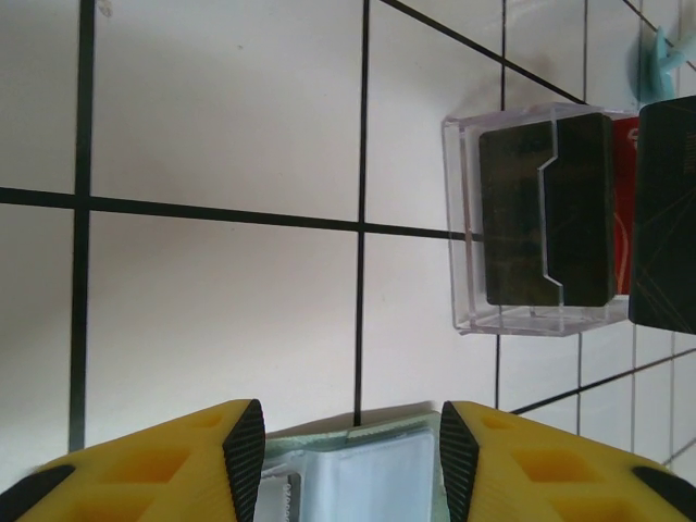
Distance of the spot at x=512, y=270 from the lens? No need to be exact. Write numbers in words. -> twenty-one centimetres
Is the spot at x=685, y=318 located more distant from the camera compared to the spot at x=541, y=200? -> nope
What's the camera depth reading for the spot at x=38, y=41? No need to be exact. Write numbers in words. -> eleven centimetres
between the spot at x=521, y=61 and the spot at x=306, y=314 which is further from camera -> the spot at x=521, y=61
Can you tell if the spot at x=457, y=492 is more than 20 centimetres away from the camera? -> nope
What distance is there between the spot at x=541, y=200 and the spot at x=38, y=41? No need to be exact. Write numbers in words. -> nineteen centimetres
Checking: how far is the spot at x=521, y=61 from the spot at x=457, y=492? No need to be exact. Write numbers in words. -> twenty-five centimetres
